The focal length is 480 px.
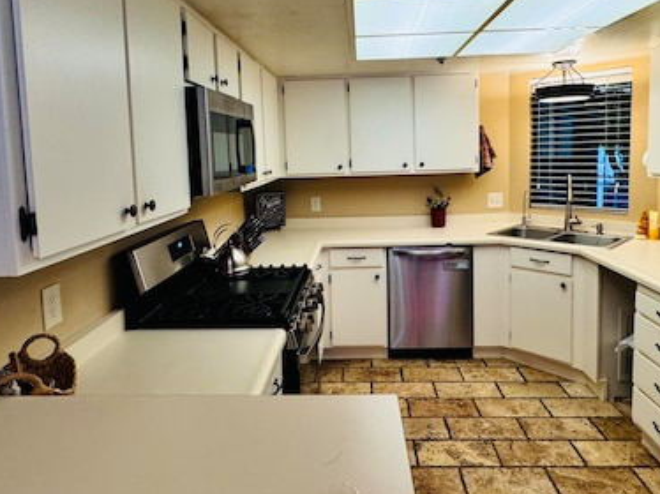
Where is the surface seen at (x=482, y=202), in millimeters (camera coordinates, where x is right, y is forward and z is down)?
(1307, 4053, -402)

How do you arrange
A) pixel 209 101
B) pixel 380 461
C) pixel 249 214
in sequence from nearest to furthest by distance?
pixel 380 461 < pixel 209 101 < pixel 249 214

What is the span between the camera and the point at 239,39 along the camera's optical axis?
239 centimetres

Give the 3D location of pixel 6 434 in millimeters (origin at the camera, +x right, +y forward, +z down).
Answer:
(-636, 1020, 361)

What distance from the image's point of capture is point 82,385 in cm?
153

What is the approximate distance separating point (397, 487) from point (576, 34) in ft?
8.28

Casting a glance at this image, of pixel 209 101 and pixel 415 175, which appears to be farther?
pixel 415 175

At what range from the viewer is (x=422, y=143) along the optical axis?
3.69 meters

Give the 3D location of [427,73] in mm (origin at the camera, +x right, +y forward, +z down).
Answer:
(762, 3570, -1355)

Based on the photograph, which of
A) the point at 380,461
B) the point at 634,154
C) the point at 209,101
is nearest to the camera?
the point at 380,461

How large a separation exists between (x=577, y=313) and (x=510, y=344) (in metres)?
0.60

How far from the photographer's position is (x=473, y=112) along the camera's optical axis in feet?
11.9

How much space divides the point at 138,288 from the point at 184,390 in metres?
0.68

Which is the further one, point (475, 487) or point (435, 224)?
point (435, 224)

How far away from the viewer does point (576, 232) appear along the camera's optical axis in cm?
360

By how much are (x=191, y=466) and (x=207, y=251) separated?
1968 mm

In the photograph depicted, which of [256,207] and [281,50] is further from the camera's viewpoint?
[256,207]

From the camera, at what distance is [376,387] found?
3.37m

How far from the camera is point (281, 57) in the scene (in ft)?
9.37

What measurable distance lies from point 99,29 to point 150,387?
1.01 m

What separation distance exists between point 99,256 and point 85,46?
92cm

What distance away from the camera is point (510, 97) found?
3.83m

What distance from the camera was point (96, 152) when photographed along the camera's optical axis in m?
1.20
